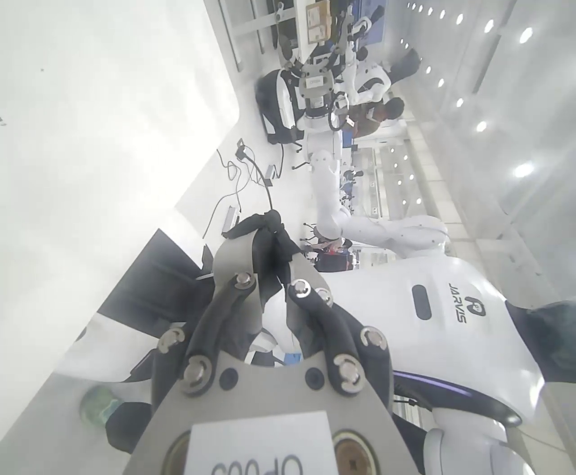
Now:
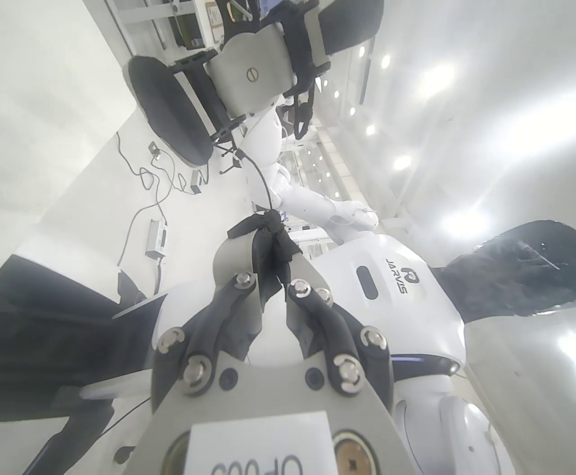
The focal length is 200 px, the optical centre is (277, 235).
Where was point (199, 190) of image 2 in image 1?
[271, 184]
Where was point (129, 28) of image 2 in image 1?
[237, 39]
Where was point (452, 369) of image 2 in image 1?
[510, 419]
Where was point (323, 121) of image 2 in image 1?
[417, 114]
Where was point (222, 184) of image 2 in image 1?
[292, 179]
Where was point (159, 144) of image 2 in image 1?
[245, 140]
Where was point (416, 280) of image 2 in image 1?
[482, 312]
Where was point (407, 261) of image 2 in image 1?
[476, 291]
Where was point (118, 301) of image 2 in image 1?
[201, 267]
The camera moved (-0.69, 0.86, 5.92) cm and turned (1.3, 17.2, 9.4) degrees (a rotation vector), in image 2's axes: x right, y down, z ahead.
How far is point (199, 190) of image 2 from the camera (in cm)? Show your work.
Match in image 1: (271, 184)
Lens distortion: small
Without the rotation = (271, 184) rotated by (-1.3, -17.2, -9.4) degrees = (200, 193)
Disparity in y = 193 - 190 = 3 px, too small to triangulate
Estimated depth: about 245.2 cm
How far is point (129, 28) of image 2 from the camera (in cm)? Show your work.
Match in image 1: (237, 39)
Lens distortion: small
Without the rotation = (237, 39) rotated by (-1.3, -17.2, -9.4) degrees = (133, 36)
Disparity in y = 36 - 28 = 8 px, too small to triangulate
Estimated depth: about 160.0 cm
